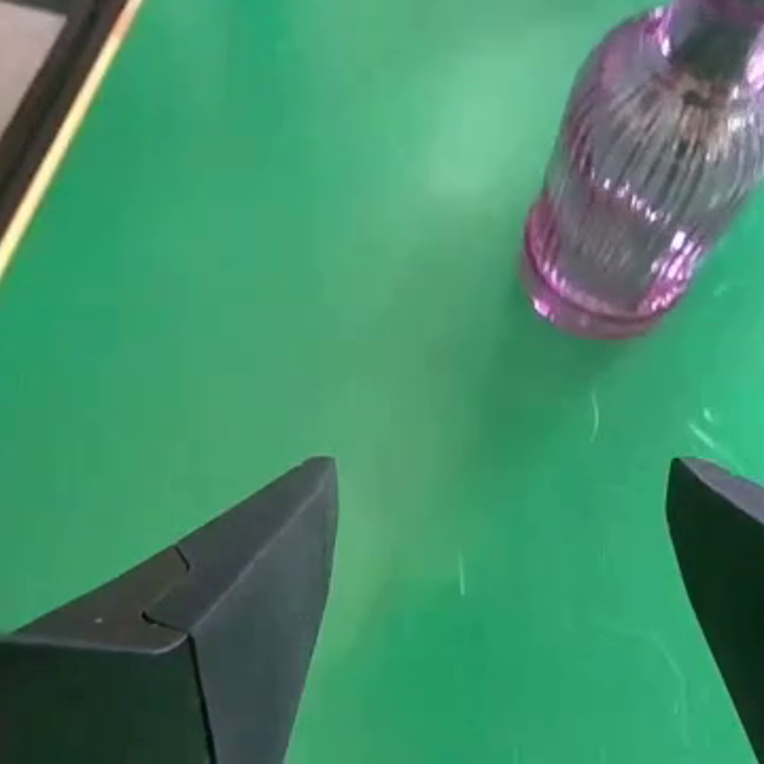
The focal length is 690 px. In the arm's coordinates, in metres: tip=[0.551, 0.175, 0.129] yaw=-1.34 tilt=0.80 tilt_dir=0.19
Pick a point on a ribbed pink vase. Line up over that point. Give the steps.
Ribbed pink vase: pixel (678, 119)
Going straight down, the gripper lands at: (471, 597)
Gap right in the image ≈ 0.047 m
Gap up in the image ≈ 0.104 m
Image right, in the arm's axes = (cos(yaw), sin(yaw)) = (cos(-1.34), sin(-1.34)) = (0.229, -0.973)
Image up, in the arm's axes = (-sin(yaw), cos(yaw)) = (0.973, 0.229)
Move = gap right · image right + gap up · image up = 0.047 · (0.229, -0.973) + 0.104 · (0.973, 0.229) = (0.112, -0.022) m
Target = tip + move = (0.551, 0.175) + (0.112, -0.022) = (0.663, 0.153) m
Length of the move = √(0.112² + (-0.022)²) = 0.114 m
Lined up already (within 0.02 m)? 0.114 ≥ 0.02, so no
